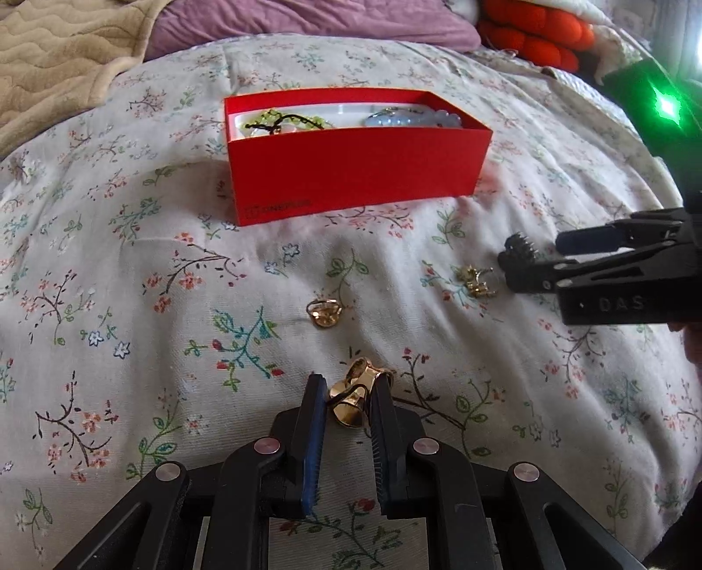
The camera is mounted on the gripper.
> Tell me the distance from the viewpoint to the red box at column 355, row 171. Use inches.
7.3in
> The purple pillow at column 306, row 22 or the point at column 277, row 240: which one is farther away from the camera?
The purple pillow at column 306, row 22
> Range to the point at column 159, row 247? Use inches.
6.2in
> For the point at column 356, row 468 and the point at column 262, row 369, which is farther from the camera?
The point at column 262, row 369
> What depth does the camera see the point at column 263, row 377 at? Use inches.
5.0in
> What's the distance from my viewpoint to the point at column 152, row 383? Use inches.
4.6in
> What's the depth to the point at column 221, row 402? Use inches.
4.6in
